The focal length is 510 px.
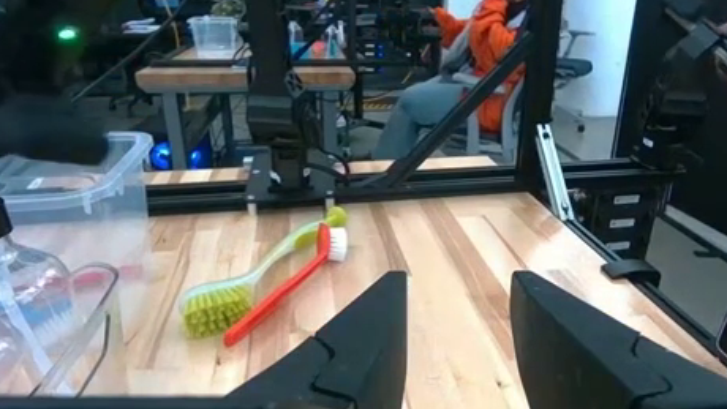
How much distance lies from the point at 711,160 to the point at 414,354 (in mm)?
2429

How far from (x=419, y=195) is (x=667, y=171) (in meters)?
0.410

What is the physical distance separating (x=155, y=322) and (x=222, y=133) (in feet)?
8.203

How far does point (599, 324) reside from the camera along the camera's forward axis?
0.075m

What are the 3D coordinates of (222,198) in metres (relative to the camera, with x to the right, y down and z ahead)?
(-0.193, -0.009, 0.733)

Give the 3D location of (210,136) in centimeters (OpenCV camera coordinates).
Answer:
(-80.8, -36.4, 284.6)

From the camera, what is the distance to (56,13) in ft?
1.199

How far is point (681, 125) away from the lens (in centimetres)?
75.3

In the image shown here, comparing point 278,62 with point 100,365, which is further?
point 278,62

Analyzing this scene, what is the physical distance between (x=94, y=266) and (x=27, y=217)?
0.061 meters

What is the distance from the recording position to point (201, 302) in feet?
1.564

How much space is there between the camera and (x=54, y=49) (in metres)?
0.373

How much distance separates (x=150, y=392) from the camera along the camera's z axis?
41.5cm

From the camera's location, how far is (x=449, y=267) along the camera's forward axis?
0.574 metres

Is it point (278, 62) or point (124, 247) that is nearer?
point (124, 247)

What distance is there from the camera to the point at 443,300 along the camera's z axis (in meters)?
0.514

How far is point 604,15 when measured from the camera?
332.2 centimetres

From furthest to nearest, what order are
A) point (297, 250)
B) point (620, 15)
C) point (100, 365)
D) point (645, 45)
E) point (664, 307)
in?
1. point (620, 15)
2. point (645, 45)
3. point (297, 250)
4. point (664, 307)
5. point (100, 365)

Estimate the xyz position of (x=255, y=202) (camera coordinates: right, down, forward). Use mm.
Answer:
(-146, -2, 723)

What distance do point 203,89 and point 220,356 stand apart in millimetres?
1608

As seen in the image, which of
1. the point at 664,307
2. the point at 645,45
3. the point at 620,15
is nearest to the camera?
the point at 664,307

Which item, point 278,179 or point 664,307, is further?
point 278,179

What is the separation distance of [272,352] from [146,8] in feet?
12.856
